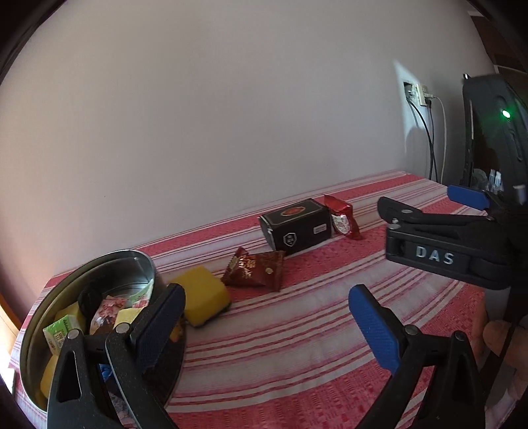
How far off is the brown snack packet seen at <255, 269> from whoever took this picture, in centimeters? It's 23.4 cm away.
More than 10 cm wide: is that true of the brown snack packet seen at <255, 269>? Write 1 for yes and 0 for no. 0
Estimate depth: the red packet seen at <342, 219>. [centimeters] Estimated at 27.2 cm.
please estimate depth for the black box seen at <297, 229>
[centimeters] 26.5 cm.
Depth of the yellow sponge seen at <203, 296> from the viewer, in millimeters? Roughly 197 mm.
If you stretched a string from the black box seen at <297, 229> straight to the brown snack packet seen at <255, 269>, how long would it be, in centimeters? 7.7 cm
